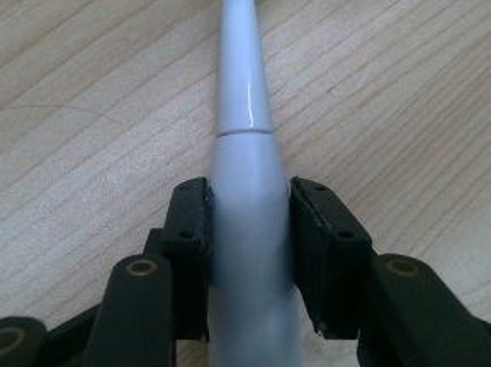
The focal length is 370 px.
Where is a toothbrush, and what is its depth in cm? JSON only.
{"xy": [257, 354], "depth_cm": 8.1}
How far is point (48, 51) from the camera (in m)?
0.111
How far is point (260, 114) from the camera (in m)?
0.089
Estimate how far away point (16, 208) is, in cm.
10.9
